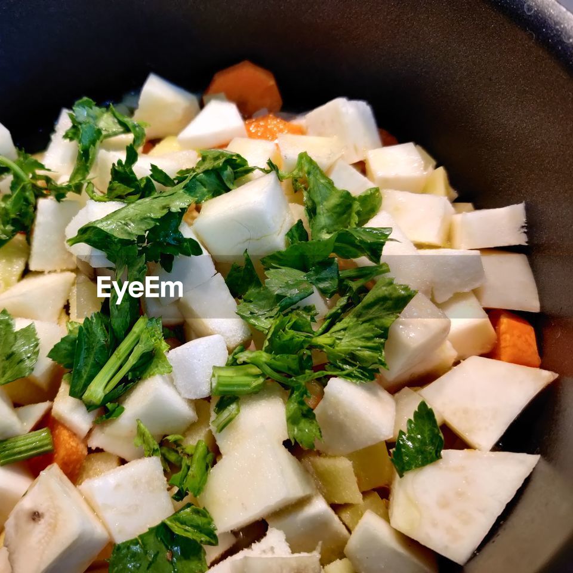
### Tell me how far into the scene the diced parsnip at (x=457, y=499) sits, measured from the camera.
The camera is 0.191 m from the diced parsnip at (x=457, y=499).

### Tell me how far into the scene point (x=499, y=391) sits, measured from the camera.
The camera is 0.205 m from point (x=499, y=391).

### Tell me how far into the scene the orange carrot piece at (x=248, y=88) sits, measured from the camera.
The camera is 0.272 m from the orange carrot piece at (x=248, y=88).

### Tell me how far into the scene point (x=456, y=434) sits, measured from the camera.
The camera is 0.207 m from point (x=456, y=434).

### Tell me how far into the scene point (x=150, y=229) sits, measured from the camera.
The camera is 0.207 m from point (x=150, y=229).

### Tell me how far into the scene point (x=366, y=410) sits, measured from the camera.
The camera is 0.194 m from point (x=366, y=410).

